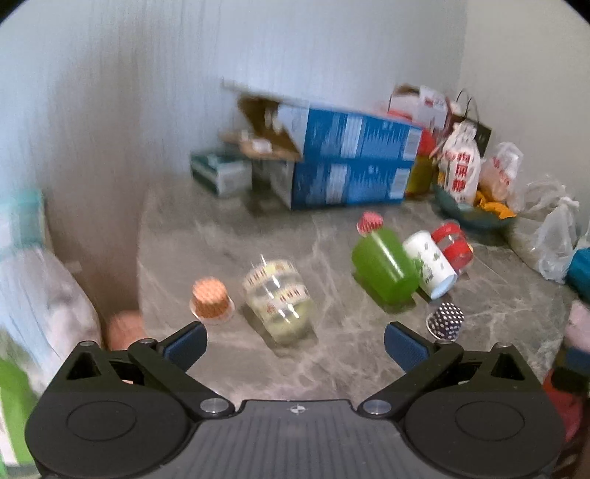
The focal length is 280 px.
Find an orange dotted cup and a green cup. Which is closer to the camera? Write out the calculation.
Orange dotted cup: at (212, 305), depth ~ 28.5 cm
Green cup: at (382, 261), depth ~ 33.5 cm
Comparison: 28.5 < 33.5
Closer to the camera: orange dotted cup
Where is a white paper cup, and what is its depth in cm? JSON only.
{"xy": [437, 273], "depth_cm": 33.8}
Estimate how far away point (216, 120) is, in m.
0.583
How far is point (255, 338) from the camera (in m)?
0.284
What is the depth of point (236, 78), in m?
0.538
